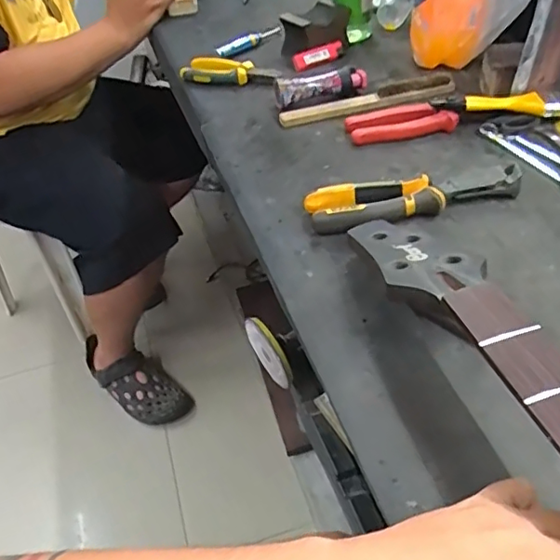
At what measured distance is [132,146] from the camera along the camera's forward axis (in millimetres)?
1295

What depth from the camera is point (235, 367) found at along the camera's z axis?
1.35 meters

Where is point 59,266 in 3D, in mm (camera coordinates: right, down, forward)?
(-517, -32, 1316)

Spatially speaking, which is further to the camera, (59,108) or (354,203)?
(59,108)

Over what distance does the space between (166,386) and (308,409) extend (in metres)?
0.56

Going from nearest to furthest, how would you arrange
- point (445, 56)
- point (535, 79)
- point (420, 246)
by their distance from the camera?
point (420, 246)
point (535, 79)
point (445, 56)

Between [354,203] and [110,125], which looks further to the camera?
[110,125]

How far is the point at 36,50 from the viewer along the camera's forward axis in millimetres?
968

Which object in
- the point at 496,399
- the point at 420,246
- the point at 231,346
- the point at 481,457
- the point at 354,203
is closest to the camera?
the point at 481,457

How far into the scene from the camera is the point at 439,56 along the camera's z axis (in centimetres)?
79.2

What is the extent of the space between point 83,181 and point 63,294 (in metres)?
0.42

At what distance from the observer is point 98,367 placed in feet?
4.44

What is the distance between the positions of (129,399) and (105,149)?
0.57m

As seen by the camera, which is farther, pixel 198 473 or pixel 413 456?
pixel 198 473

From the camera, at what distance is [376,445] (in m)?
0.38

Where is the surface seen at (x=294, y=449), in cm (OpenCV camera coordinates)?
(3.0, 35.4, 117.5)

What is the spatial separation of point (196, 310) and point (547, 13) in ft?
4.05

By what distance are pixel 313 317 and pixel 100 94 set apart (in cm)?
101.7

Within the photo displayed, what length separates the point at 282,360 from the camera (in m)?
0.82

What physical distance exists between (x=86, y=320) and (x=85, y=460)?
0.34 metres

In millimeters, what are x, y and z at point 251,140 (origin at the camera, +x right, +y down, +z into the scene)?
(-36, -176, 708)

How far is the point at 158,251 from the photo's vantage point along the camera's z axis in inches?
42.22

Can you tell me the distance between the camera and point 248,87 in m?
0.83
